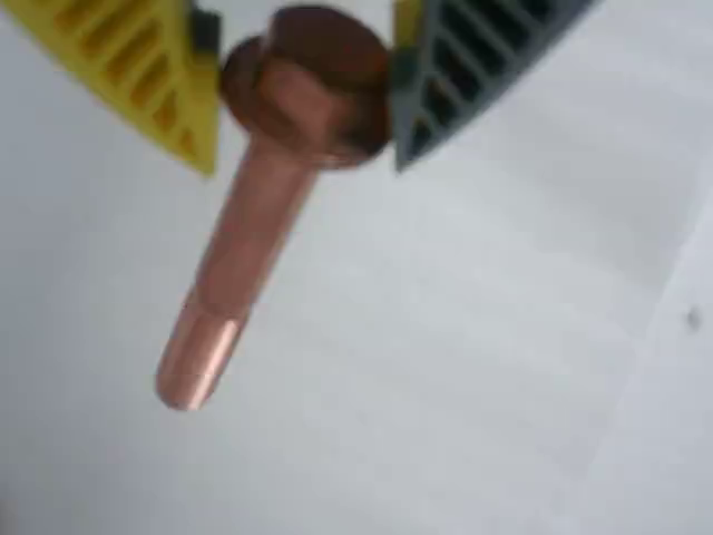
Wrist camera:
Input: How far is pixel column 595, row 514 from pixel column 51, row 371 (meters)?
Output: 0.323 m
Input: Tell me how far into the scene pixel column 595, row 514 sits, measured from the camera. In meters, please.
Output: 0.292 m
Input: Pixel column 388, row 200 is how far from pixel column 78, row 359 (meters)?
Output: 0.201 m
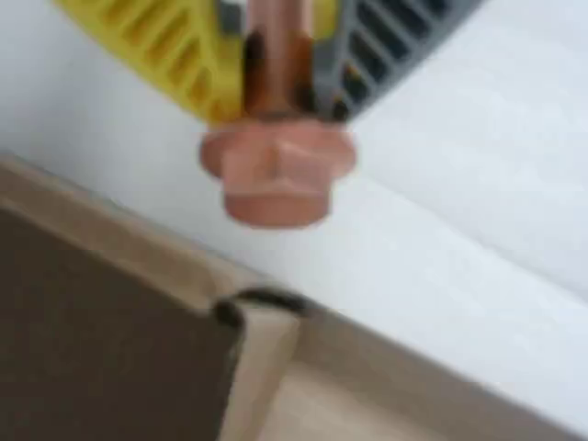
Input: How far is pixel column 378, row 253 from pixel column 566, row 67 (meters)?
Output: 0.102 m
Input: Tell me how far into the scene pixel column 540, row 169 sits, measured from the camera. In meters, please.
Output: 0.163 m
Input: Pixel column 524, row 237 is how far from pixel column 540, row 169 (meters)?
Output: 0.027 m
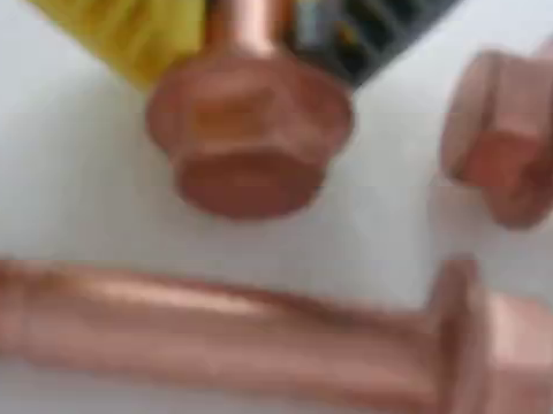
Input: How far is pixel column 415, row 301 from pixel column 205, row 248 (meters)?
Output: 0.050 m
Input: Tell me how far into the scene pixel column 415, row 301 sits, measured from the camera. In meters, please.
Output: 0.120 m
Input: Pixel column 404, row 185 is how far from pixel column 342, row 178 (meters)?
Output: 0.013 m
